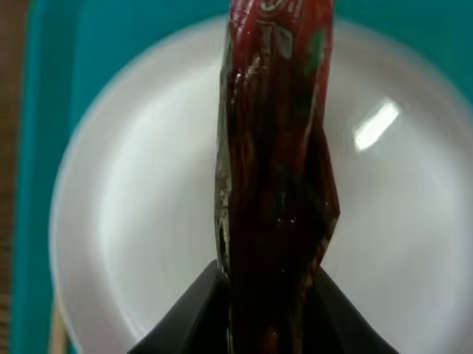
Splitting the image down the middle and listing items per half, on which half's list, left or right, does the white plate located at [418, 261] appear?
right
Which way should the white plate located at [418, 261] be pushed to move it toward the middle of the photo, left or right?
left
